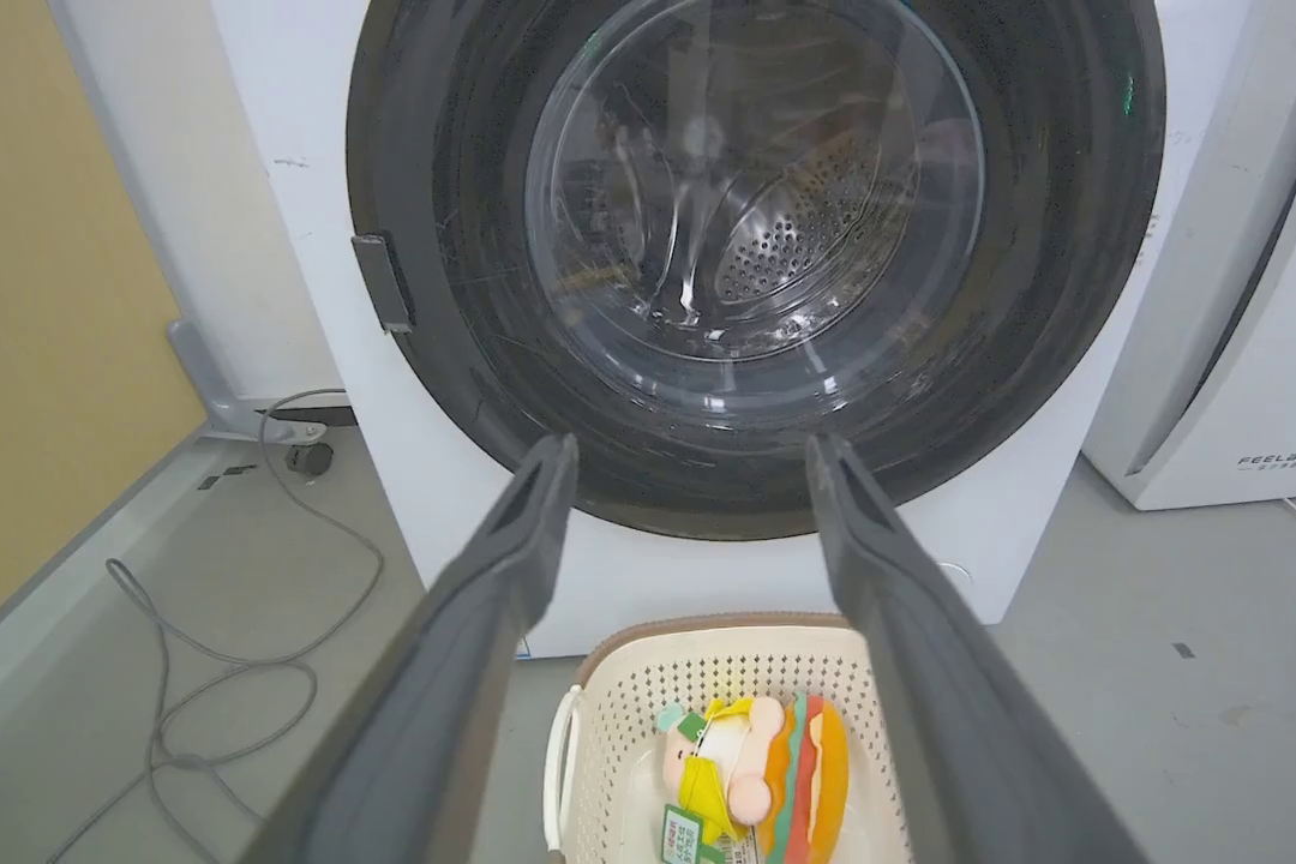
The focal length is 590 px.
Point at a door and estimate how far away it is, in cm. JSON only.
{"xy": [1069, 276], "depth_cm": 38.3}
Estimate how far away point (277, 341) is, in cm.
97.8
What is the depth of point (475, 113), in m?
0.337
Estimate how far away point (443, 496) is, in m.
0.499
